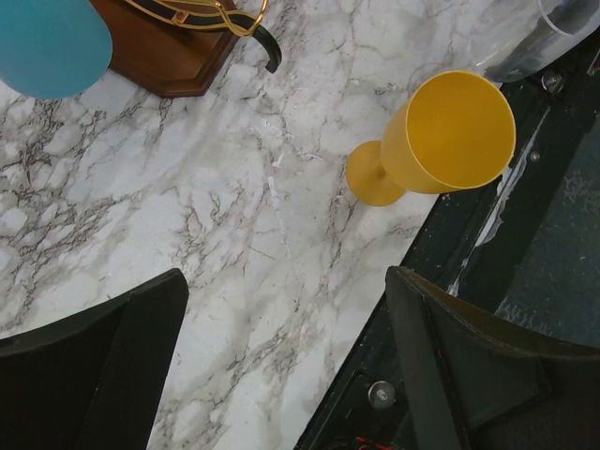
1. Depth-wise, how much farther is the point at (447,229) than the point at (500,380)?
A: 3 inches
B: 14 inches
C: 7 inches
B: 14 inches
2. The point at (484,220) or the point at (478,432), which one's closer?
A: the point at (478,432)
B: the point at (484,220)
A: the point at (478,432)
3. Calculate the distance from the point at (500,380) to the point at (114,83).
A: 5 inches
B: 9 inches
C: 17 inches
C: 17 inches
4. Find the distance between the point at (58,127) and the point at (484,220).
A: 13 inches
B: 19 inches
B: 19 inches
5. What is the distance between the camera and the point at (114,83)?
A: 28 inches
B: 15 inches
B: 15 inches
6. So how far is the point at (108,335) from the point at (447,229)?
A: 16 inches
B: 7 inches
A: 16 inches
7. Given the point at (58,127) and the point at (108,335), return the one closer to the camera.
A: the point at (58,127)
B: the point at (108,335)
B: the point at (108,335)
